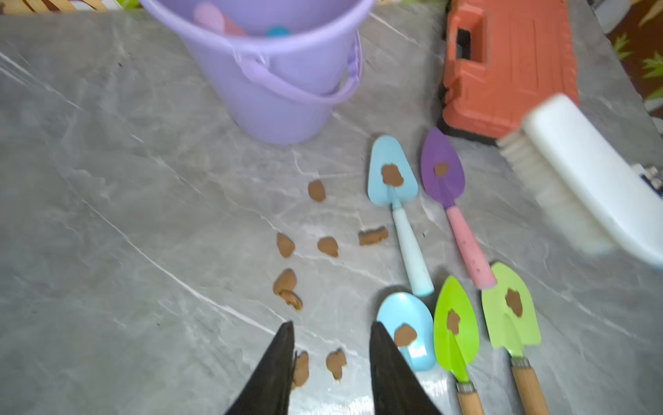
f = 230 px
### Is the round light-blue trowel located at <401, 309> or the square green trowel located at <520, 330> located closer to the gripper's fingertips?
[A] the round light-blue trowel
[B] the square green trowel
A

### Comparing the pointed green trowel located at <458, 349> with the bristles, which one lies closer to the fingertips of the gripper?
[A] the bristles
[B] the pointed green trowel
A

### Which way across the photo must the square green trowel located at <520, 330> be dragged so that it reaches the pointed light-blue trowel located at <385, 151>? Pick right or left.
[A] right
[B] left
B

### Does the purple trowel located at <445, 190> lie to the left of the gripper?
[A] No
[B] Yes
A

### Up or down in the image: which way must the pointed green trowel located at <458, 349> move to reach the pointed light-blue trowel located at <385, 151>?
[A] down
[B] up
B

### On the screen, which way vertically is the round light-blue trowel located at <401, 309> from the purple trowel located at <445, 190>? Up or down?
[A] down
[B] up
A

